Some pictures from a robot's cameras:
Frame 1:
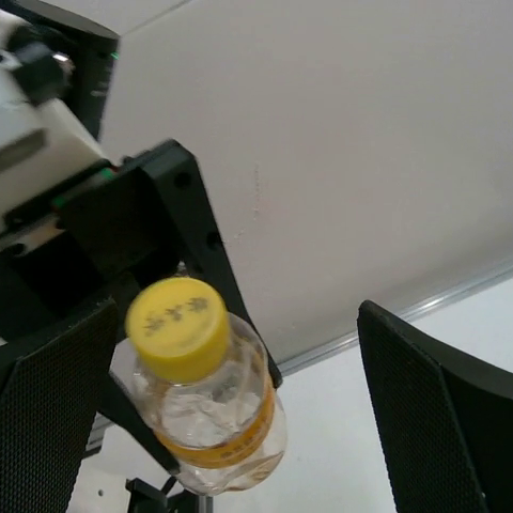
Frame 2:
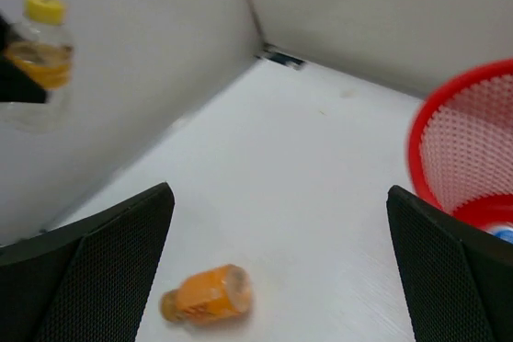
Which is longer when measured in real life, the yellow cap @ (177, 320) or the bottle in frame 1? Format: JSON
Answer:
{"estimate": "bottle"}
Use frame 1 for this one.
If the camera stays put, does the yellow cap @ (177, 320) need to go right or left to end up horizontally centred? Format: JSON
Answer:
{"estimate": "right"}
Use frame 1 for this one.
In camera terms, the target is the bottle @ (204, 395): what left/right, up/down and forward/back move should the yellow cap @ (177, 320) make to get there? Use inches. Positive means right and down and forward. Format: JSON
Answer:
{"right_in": 0.3, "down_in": 1.1, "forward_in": 0.4}
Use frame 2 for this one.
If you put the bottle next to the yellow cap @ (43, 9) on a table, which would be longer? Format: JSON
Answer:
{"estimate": "bottle"}
